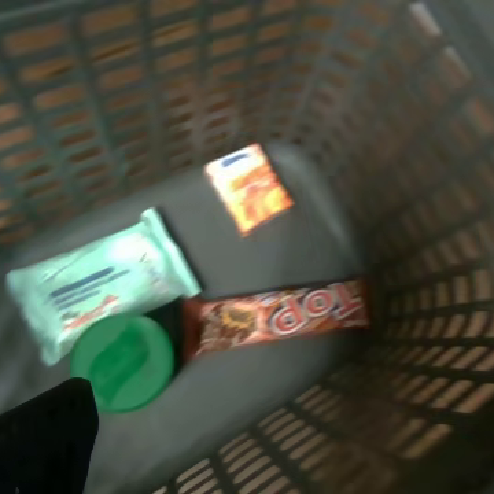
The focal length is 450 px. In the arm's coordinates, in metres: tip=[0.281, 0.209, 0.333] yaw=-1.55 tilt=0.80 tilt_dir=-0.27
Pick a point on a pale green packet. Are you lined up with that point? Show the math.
Pale green packet: pixel (122, 275)
Spot straight below the gripper: (196, 390)
Offset right in the image ≈ -0.068 m
Offset up in the image ≈ 0.090 m
Image right, in the arm's axes = (cos(yaw), sin(yaw)) = (cos(-1.55), sin(-1.55)) = (0.021, -1.000)
Image up, in the arm's axes = (-sin(yaw), cos(yaw)) = (1.000, 0.021)
Move = offset right × image right + offset up × image up = -0.068 × (0.021, -1.000) + 0.090 × (1.000, 0.021) = (0.089, 0.070) m
Target = tip + move = (0.281, 0.209) + (0.089, 0.070) = (0.370, 0.279) m
Distance to move = √(0.089² + 0.070²) = 0.113 m
Lined up (within 0.02 m)? 0.113 ≥ 0.02, so no
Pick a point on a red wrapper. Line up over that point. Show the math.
Red wrapper: pixel (280, 314)
Spot straight below the gripper: (196, 390)
Offset right in the image ≈ 0.068 m
Offset up in the image ≈ 0.067 m
Image right, in the arm's axes = (cos(yaw), sin(yaw)) = (cos(-1.55), sin(-1.55)) = (0.021, -1.000)
Image up, in the arm's axes = (-sin(yaw), cos(yaw)) = (1.000, 0.021)
Move = offset right × image right + offset up × image up = 0.068 × (0.021, -1.000) + 0.067 × (1.000, 0.021) = (0.068, -0.067) m
Target = tip + move = (0.281, 0.209) + (0.068, -0.067) = (0.349, 0.142) m
Distance to move = √(0.068² + (-0.067)²) = 0.095 m
Lined up before the move (within 0.02 m)? 0.095 ≥ 0.02, so no
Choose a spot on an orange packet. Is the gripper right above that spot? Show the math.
Orange packet: pixel (240, 173)
Spot straight below the gripper: (196, 390)
Offset right in the image ≈ 0.025 m
Offset up in the image ≈ 0.202 m
Image right, in the arm's axes = (cos(yaw), sin(yaw)) = (cos(-1.55), sin(-1.55)) = (0.021, -1.000)
Image up, in the arm's axes = (-sin(yaw), cos(yaw)) = (1.000, 0.021)
Move = offset right × image right + offset up × image up = 0.025 × (0.021, -1.000) + 0.202 × (1.000, 0.021) = (0.203, -0.021) m
Target = tip + move = (0.281, 0.209) + (0.203, -0.021) = (0.484, 0.188) m
Distance to move = √(0.203² + (-0.021)²) = 0.204 m
Lined up (within 0.02 m)? 0.204 ≥ 0.02, so no
